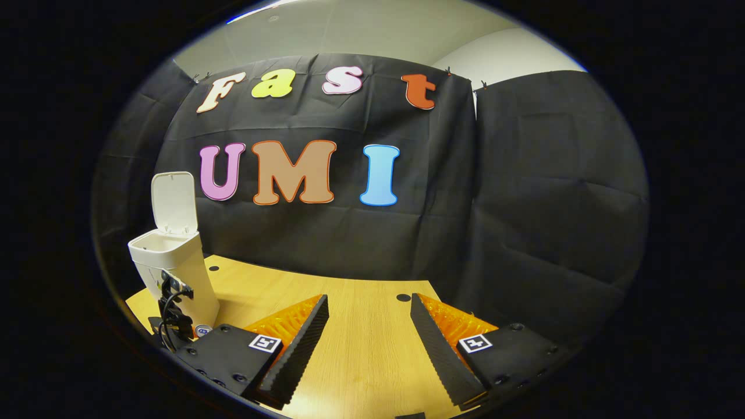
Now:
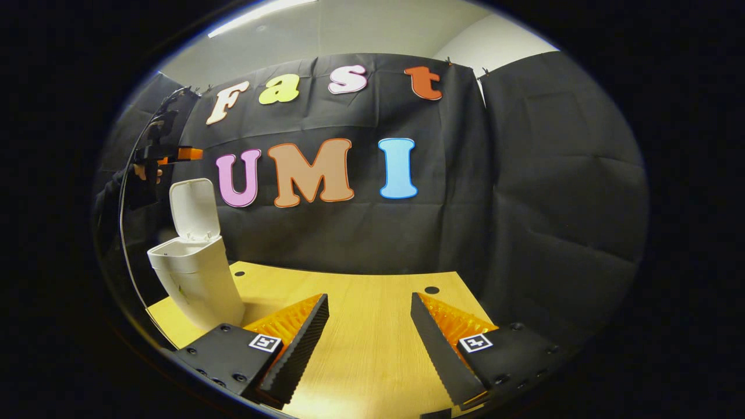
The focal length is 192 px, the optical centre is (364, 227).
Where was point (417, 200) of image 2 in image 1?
[395, 208]
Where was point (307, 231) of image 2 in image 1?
[283, 231]
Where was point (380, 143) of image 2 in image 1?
[366, 148]
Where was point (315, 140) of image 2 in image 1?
[301, 139]
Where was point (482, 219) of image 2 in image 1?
[458, 231]
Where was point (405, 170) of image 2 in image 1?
[387, 178]
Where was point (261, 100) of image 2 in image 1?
[253, 93]
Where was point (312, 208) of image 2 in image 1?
[290, 208]
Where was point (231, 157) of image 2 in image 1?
[216, 149]
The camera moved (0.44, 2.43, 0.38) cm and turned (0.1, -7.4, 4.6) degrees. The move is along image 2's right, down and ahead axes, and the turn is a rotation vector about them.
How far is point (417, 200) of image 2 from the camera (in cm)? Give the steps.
In image 1: (395, 208)
Lens distortion: small
With the camera's turn undone = (395, 208) rotated by (-0.1, 7.4, -4.6) degrees = (419, 204)
Shift in y = 204 - 200 = 4 px, too small to triangulate
Depth: about 73.9 cm
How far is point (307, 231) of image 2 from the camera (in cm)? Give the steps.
In image 1: (283, 231)
Lens distortion: small
With the camera's turn undone = (283, 231) rotated by (-0.1, 7.4, -4.6) degrees = (311, 236)
Shift in y = 236 - 231 = 5 px, too small to triangulate
Depth: about 79.6 cm
